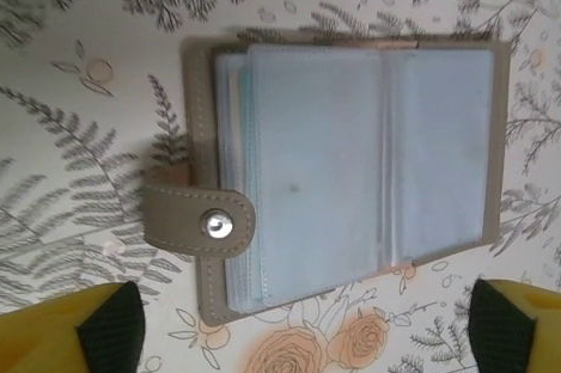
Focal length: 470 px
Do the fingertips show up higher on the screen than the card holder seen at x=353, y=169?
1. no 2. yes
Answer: 1
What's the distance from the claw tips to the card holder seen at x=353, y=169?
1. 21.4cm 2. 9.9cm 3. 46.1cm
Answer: 2
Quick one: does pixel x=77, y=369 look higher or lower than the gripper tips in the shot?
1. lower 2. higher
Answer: 1
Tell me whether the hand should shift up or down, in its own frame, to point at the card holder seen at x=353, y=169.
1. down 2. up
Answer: 1
